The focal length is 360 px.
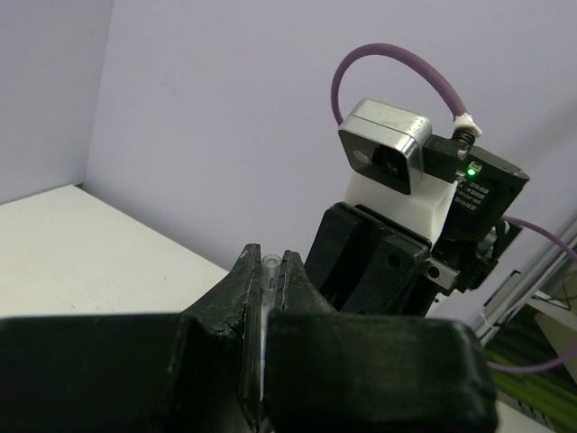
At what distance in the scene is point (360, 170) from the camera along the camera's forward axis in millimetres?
201

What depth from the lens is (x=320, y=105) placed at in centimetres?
68.5

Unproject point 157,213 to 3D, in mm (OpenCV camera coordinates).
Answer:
(-326, -16, 877)

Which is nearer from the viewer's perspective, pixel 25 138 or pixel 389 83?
pixel 389 83

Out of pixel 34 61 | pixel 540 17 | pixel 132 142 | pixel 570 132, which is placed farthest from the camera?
pixel 132 142

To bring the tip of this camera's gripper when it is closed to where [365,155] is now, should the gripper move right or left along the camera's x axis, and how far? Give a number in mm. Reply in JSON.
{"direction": "right", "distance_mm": 46}

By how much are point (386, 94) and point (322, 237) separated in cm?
52.9

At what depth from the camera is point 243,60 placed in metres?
0.695

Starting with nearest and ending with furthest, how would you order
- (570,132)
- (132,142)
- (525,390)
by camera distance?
(570,132) → (132,142) → (525,390)

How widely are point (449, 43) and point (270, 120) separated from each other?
34.7 centimetres

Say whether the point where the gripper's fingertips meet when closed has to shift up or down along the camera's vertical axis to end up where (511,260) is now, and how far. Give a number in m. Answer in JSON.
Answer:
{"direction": "down", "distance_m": 0.064}

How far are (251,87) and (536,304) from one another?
729 mm

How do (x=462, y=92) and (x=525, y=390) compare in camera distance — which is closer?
(x=462, y=92)

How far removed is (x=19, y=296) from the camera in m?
0.552

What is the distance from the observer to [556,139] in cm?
59.4

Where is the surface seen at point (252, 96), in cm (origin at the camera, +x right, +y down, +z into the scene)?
(-7.2, -24.8, 71.5)

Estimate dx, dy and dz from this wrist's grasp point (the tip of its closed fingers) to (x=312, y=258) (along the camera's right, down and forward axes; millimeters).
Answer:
(19, 5, 50)

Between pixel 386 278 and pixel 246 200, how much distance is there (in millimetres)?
645

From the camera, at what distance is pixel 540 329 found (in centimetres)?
286.9

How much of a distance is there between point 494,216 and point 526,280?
58.1 centimetres

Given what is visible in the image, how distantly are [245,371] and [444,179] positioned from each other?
0.144m

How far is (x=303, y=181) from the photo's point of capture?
74.8 centimetres

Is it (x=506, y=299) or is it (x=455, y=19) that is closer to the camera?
(x=455, y=19)

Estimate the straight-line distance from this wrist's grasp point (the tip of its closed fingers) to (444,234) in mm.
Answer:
141

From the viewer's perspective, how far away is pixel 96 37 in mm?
724

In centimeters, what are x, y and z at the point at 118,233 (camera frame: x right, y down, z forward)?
(-37.5, 3.0, 77.6)

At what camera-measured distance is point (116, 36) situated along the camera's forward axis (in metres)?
0.747
